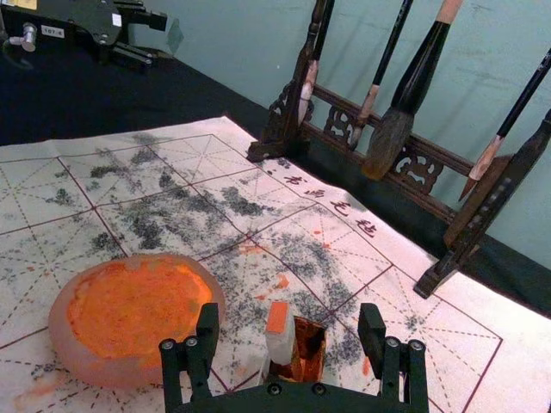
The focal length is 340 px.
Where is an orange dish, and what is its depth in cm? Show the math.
Pixel: (114, 313)
Edge pixels: (75, 375), (182, 256)
Apparent size = sqrt((182 - 75)^2 + (375 - 256)^2) = 160 px
Real size: about 10.0 cm
Distance from the camera = focal length * real size / apparent size = 340 * 10.0 / 160 = 21.2 cm
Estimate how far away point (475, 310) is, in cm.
28.9
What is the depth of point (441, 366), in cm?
23.7
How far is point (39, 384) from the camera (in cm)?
18.0
